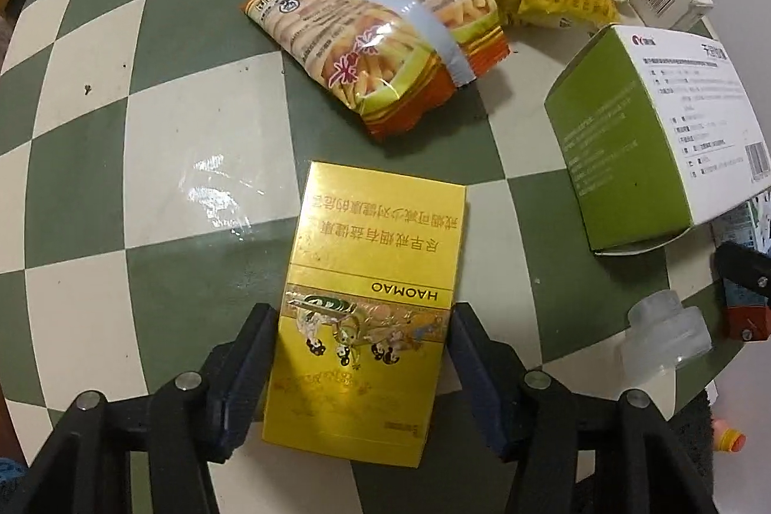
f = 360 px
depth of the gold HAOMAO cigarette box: 12cm
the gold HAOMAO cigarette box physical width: 6cm
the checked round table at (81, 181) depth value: 16cm
